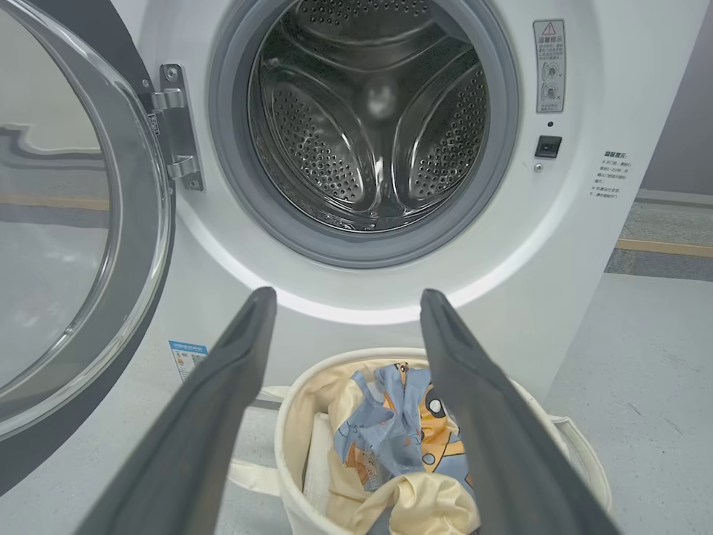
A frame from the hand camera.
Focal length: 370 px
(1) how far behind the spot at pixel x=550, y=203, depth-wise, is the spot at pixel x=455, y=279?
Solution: 74 millimeters
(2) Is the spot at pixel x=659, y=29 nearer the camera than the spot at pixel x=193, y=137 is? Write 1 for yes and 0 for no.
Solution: 1
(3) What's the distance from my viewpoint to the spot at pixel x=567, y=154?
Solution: 372 millimeters
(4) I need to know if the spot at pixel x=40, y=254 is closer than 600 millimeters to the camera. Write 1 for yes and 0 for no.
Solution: 1
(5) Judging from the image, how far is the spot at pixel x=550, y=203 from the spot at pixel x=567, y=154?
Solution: 54 millimeters
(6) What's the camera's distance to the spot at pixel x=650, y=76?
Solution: 311 millimeters
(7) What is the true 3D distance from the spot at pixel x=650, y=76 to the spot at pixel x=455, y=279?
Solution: 284 millimeters
